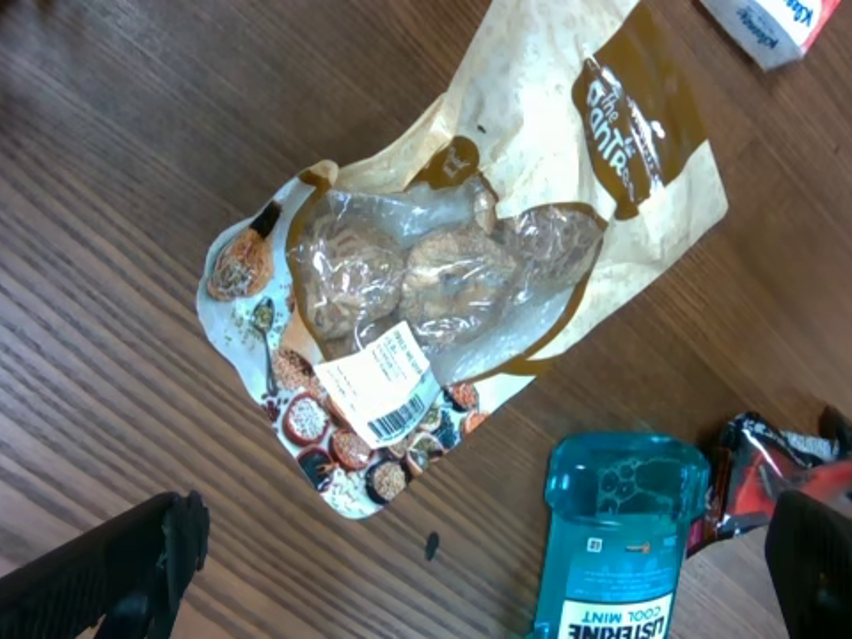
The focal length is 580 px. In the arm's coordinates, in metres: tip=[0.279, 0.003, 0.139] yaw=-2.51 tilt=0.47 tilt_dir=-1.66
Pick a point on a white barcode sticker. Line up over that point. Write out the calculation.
White barcode sticker: at (380, 382)
Where the gripper would land: (374, 376)
Offset right in the image ≈ 0.003 m
Offset up in the image ≈ -0.003 m
Image right, in the arm's axes = (cos(yaw), sin(yaw)) = (cos(-2.51), sin(-2.51)) = (-0.807, -0.590)
Image up, in the arm's axes = (-sin(yaw), cos(yaw)) = (0.590, -0.807)
Move = offset right · image right + offset up · image up = 0.003 · (-0.807, -0.590) + (-0.003) · (0.590, -0.807) = (-0.004, 0.001) m
New position = tip + move = (0.279, 0.003) + (-0.004, 0.001) = (0.275, 0.004) m
Length of the move = √((-0.004)² + 0.001²) = 0.004 m
Lined up before moving (within 0.02 m)? 0.004 < 0.02, so yes
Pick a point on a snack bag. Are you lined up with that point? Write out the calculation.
Snack bag: at (432, 263)
Where the gripper would land: (374, 376)
Offset right in the image ≈ 0.021 m
Offset up in the image ≈ 0.042 m
Image right, in the arm's axes = (cos(yaw), sin(yaw)) = (cos(-2.51), sin(-2.51)) = (-0.807, -0.590)
Image up, in the arm's axes = (-sin(yaw), cos(yaw)) = (0.590, -0.807)
Move = offset right · image right + offset up · image up = 0.021 · (-0.807, -0.590) + 0.042 · (0.590, -0.807) = (0.008, -0.046) m
New position = tip + move = (0.279, 0.003) + (0.008, -0.046) = (0.287, -0.043) m
Length of the move = √(0.008² + (-0.046)²) = 0.047 m
Lined up (within 0.02 m)? 0.047 ≥ 0.02, so no
